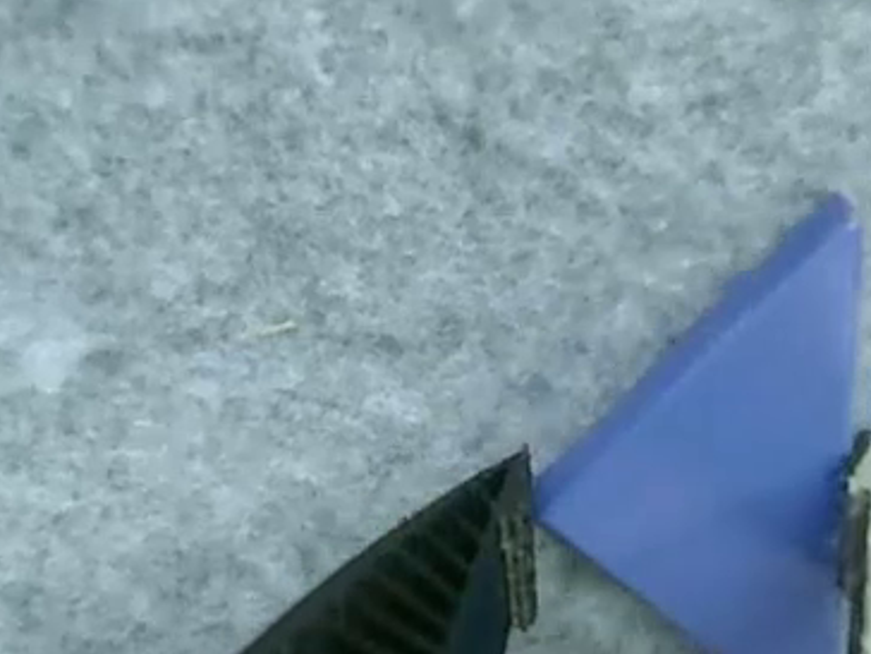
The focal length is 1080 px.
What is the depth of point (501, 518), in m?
0.115
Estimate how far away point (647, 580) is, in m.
0.120
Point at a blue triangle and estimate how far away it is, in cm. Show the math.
Pixel: (702, 494)
Edges: (564, 452), (844, 465)
Size in the image = √((844 − 564)² + (465 − 452)²) = 280 px
Physical size ≈ 3.1 cm
Distance = focal length × physical size / size in the image = 1080 × 3.1 / 280 = 12.0 cm
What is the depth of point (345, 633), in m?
0.097
